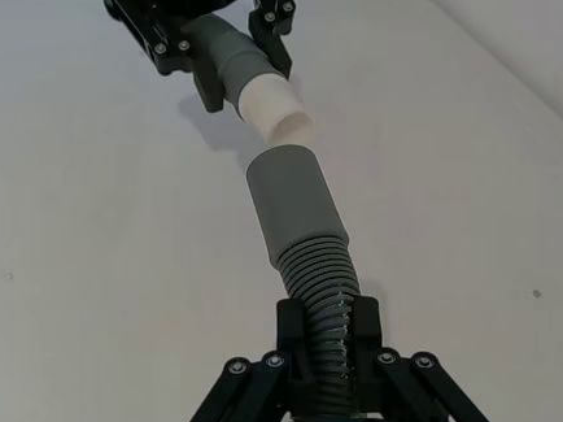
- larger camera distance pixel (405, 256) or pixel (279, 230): pixel (405, 256)
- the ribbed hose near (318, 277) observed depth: 17.0 cm
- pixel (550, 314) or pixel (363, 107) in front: pixel (550, 314)
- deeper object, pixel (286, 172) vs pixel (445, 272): pixel (445, 272)
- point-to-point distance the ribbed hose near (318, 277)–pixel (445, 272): 18.2 cm
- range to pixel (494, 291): 31.4 cm
